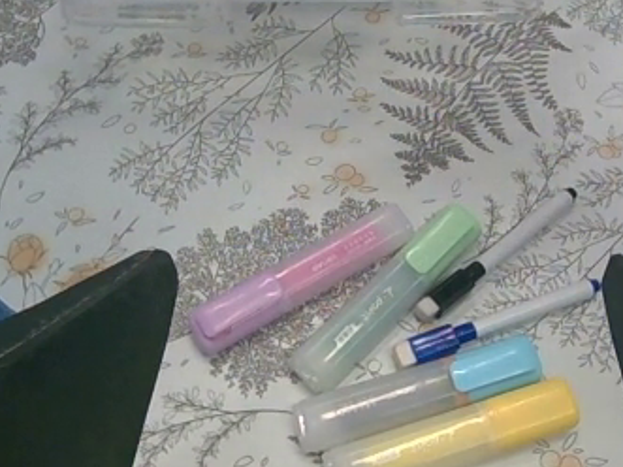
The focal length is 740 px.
Query: Supposing the image were spun a quarter turn four times, would the green highlighter @ [345, 341] lie to the right or left of the pink highlighter @ [249, 305]?
Result: right
Query: If the green highlighter @ [345, 341] is dragged toward the pink highlighter @ [249, 305], which side of the green highlighter @ [345, 341] trails, right or left?
Result: right
